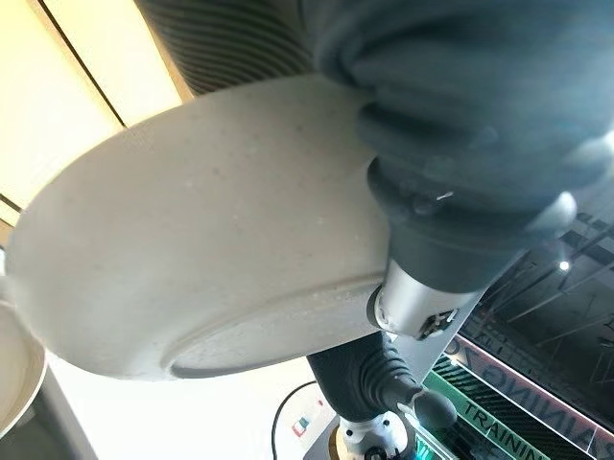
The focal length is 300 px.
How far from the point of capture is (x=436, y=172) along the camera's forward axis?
0.08 metres

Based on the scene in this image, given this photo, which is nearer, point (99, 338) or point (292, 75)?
point (292, 75)

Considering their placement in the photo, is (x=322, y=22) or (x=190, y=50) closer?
(x=322, y=22)

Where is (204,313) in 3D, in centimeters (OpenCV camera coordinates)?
(-4.5, 2.8, 12.5)

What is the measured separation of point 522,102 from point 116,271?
0.13 m

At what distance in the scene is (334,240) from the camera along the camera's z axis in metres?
0.11

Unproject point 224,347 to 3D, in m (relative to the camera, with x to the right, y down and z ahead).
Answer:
(-0.050, 0.057, 0.169)

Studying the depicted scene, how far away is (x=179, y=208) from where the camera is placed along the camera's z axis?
0.09 meters

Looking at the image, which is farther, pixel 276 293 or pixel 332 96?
pixel 276 293

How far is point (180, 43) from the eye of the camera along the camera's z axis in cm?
9.4

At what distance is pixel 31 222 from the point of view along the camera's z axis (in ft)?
0.31

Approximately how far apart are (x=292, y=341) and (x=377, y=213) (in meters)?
0.12

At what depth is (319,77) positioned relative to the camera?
76 mm

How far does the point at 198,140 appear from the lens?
84 mm

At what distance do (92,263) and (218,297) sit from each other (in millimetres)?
46

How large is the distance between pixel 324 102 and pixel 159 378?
0.15m

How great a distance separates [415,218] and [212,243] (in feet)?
0.22

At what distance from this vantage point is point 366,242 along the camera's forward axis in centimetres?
11.4

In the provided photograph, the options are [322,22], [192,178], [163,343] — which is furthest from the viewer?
[163,343]

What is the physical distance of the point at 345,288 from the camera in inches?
5.10

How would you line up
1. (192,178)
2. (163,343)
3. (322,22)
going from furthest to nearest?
(163,343) → (192,178) → (322,22)

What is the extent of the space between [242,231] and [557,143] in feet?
0.29

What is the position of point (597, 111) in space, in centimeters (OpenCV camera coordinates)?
(6.2, -2.9, 6.4)
